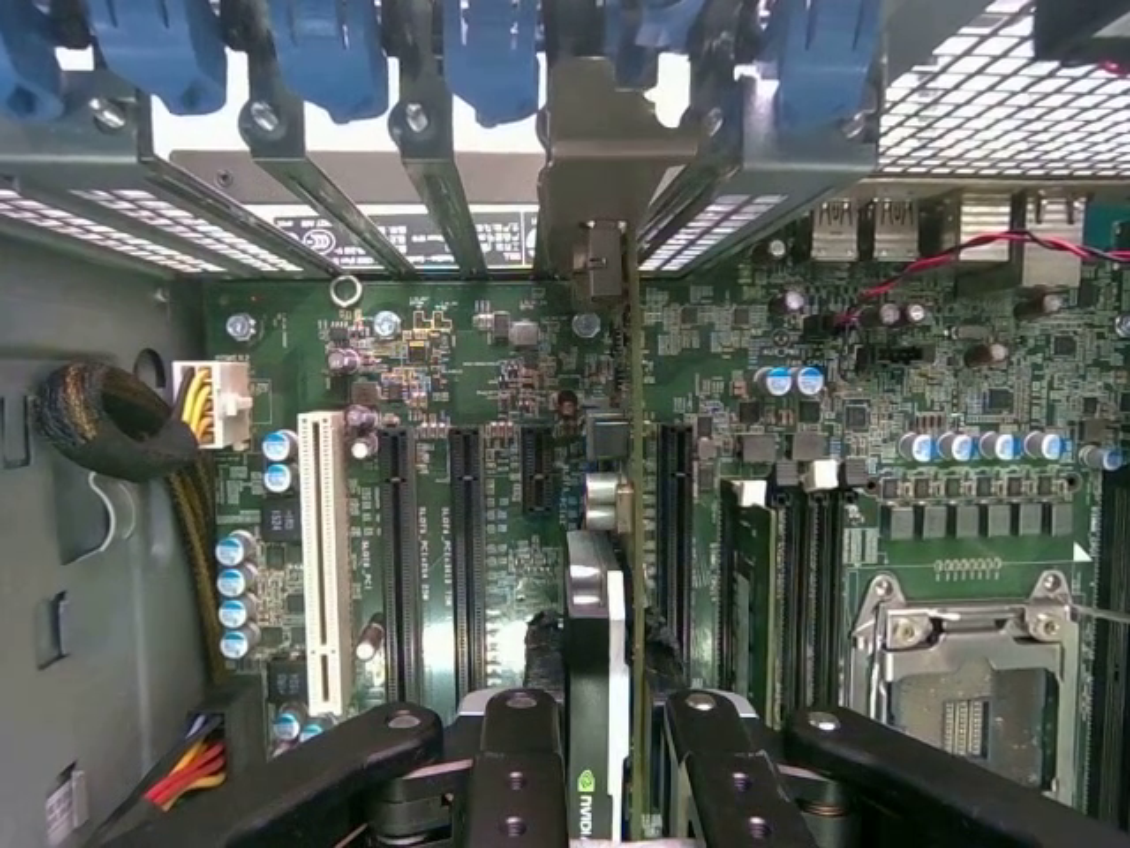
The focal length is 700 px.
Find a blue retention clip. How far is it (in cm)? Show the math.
Position in the image: (488, 53)
Opposite edges: (445, 63), (537, 63)
Size in pixels = 537 − 445 = 92 px
Physical size ≈ 1.1 cm
Depth = focal length × physical size / size in pixels = 700 × 1.1 / 92 = 8.4 cm
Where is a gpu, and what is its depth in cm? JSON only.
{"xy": [597, 672], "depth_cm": 13.2}
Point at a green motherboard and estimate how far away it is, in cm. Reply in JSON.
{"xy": [475, 380], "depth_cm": 20.5}
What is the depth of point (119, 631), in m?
0.168
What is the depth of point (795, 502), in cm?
20.8
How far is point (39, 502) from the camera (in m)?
0.142
